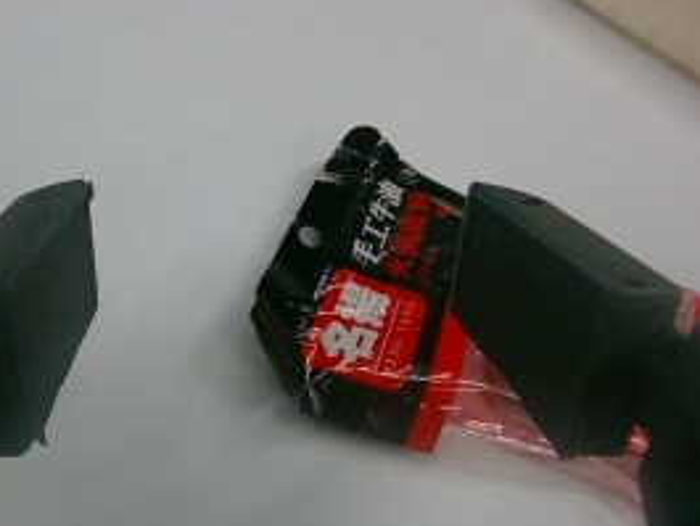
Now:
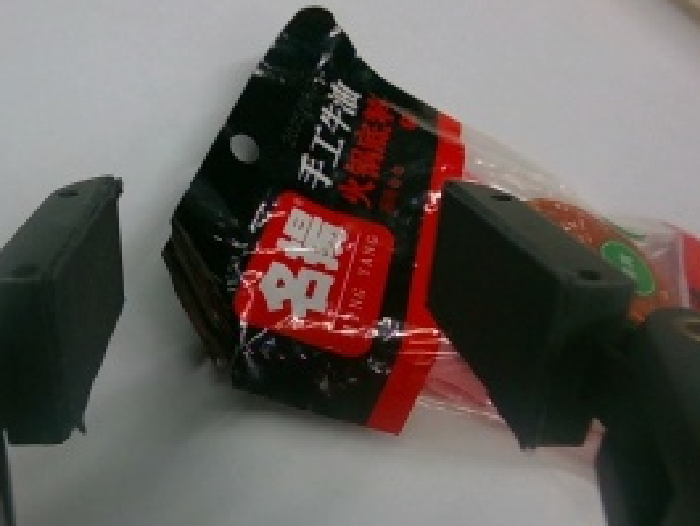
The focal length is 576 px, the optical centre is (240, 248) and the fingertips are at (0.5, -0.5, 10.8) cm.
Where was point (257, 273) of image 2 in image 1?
[320, 330]
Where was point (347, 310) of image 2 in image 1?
[387, 357]
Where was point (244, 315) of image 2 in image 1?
[308, 360]
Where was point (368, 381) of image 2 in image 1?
[404, 412]
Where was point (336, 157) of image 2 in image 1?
[383, 240]
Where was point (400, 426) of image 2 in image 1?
[431, 448]
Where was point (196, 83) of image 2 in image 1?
[274, 185]
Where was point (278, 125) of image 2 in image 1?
[336, 218]
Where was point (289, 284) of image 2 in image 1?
[343, 337]
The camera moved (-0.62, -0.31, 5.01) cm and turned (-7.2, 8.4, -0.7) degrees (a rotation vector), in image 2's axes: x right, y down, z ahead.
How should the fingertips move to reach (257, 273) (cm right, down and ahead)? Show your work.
Match in image 1: (320, 330)
Lens distortion: small
Without the rotation = (320, 330) rotated by (7.2, -8.4, 0.7) degrees = (234, 257)
Shift in x = 234 - 257 = -23 px
Pixels from centre = 234 - 240 = -6 px
Depth = (focal length * move right - pixels from centre * move ahead) / shift = (576 * (-0.62) - (-6) * 5.01) / (-23) = (-357.12 - (-30.06)) / (-23) = -327.06 / (-23) = 14.2 cm
Right of the camera = (x - centre x) * depth / focal length = (257 - 240) * 14.2 / 576 = 0.4 cm
Down from the camera = (y - centre y) * depth / focal length = (273 - 248) * 14.2 / 576 = 0.6 cm
From the fingertips = (right, down, depth) - fingertips = (0.4, 0.6, 14.2) - (0.5, -0.5, 10.8) = (-0.1, 1.1, 3.4) cm
If I closed now, would that point be between the fingertips? no
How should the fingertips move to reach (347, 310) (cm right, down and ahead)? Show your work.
Match in image 1: (387, 357)
Lens distortion: small
Without the rotation = (387, 357) rotated by (7.2, -8.4, 0.7) degrees = (297, 283)
Shift in x = 297 - 347 = -50 px
Pixels from centre = 297 - 240 = 57 px
Depth = (focal length * move right - pixels from centre * move ahead) / shift = (576 * (-0.62) - 57 * 5.01) / (-50) = (-357.12 - 285.57) / (-50) = -642.69 / (-50) = 12.9 cm
Right of the camera = (x - centre x) * depth / focal length = (347 - 240) * 12.9 / 576 = 2.4 cm
Down from the camera = (y - centre y) * depth / focal length = (310 - 248) * 12.9 / 576 = 1.4 cm
From the fingertips = (right, down, depth) - fingertips = (2.4, 1.4, 12.9) - (0.5, -0.5, 10.8) = (1.9, 1.9, 2.1) cm
If I closed now, would that point be between the fingertips? no
